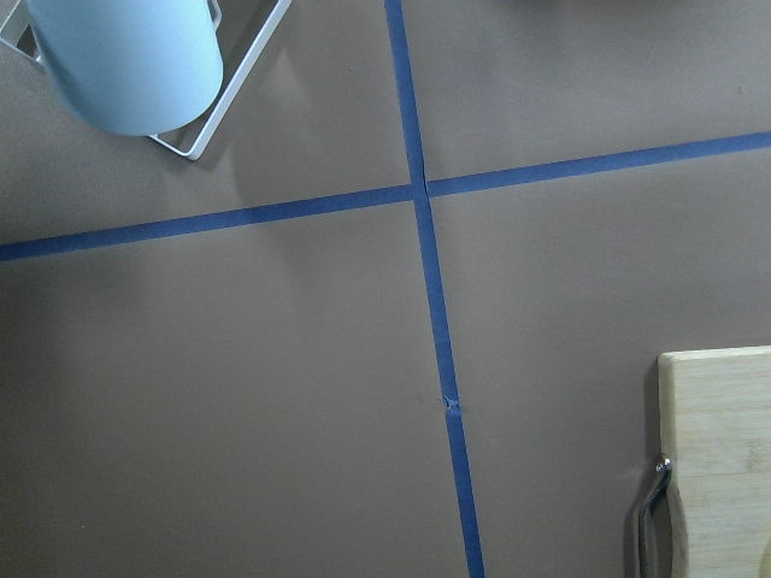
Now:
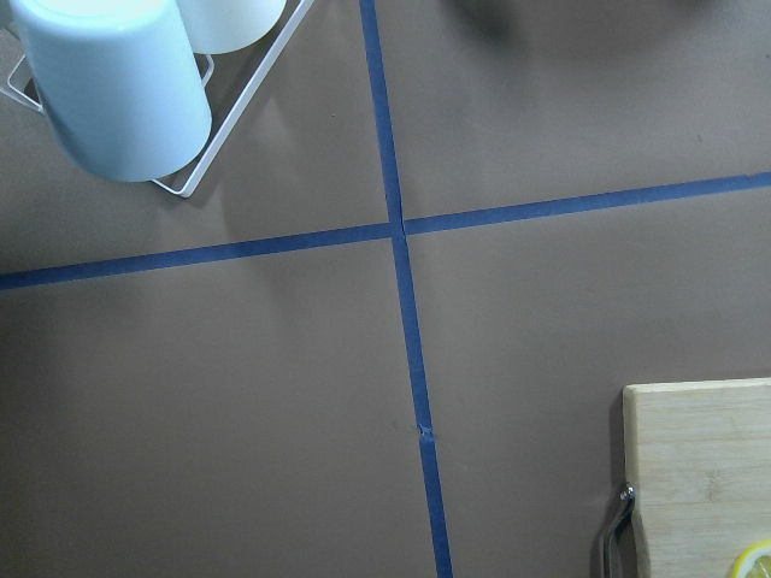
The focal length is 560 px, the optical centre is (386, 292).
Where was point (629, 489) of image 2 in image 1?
[665, 461]
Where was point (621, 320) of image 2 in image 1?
[656, 285]
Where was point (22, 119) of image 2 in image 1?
[15, 78]
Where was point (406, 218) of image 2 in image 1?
[429, 179]
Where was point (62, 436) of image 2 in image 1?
[69, 415]
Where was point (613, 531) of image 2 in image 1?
[648, 504]
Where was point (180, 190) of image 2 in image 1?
[187, 152]
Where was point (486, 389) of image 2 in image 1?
[515, 359]
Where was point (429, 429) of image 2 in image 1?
[456, 401]
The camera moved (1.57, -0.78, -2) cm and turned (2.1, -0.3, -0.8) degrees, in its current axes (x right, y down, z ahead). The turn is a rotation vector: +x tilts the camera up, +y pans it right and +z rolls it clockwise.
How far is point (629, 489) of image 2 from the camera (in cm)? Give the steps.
Match in image 1: (665, 461)
Lens distortion: small
Without the rotation = (665, 461) rotated by (-2.1, 0.3, 0.8) degrees = (669, 488)
Parallax in x = 669 - 629 = 40 px
Pixels from centre = 669 - 386 = 283 px
Depth = (focal length * move right - pixels from centre * move ahead) / parallax = (560 * 1.57 - 283 * (-2)) / 40 = (879.2 - (-566)) / 40 = 1445.2 / 40 = 36.1 cm
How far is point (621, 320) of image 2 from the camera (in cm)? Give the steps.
Match in image 1: (656, 285)
Lens distortion: small
Without the rotation = (656, 285) rotated by (-2.1, 0.3, 0.8) degrees = (660, 309)
Parallax in x = 660 - 621 = 39 px
Pixels from centre = 660 - 386 = 274 px
Depth = (focal length * move right - pixels from centre * move ahead) / parallax = (560 * 1.57 - 274 * (-2)) / 39 = (879.2 - (-548)) / 39 = 1427.2 / 39 = 36.6 cm
